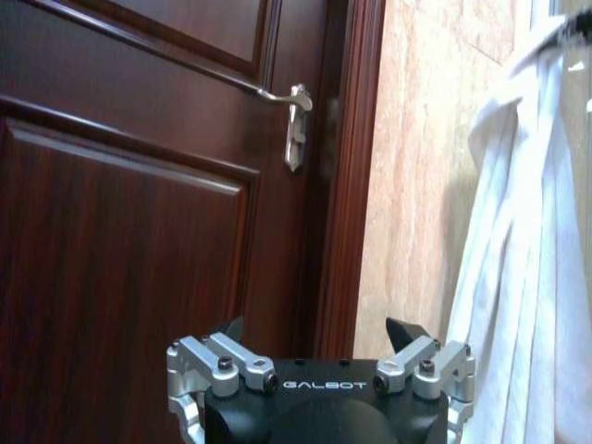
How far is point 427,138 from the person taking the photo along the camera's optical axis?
69.0 centimetres

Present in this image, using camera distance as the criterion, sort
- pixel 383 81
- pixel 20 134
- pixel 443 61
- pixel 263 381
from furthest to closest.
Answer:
pixel 443 61, pixel 383 81, pixel 20 134, pixel 263 381

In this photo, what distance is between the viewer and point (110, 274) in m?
0.541

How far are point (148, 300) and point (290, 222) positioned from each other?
30.8cm

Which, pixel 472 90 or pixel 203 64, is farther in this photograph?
pixel 472 90

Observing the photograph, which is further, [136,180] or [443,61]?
[443,61]

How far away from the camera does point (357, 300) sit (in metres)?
0.587

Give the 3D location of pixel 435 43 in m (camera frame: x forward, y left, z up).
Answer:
(0.707, -0.314, 0.327)

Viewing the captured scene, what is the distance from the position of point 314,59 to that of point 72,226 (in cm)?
55.0

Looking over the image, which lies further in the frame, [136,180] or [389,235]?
[389,235]

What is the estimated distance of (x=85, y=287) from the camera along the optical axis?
1.730 feet

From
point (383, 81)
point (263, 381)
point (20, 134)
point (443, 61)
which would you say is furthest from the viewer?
point (443, 61)

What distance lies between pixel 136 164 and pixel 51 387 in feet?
1.056

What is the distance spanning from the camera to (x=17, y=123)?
494 millimetres

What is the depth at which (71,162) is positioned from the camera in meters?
0.522

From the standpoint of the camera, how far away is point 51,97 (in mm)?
513

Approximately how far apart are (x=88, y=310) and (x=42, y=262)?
94mm

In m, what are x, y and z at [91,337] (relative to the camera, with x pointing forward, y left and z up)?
(0.529, 0.379, -0.147)

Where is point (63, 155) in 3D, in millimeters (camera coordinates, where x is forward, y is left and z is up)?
(518, 420, 94)

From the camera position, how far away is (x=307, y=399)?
124 mm

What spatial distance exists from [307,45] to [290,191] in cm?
26.0

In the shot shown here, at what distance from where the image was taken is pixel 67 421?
515 millimetres

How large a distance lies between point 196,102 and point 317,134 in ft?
0.853
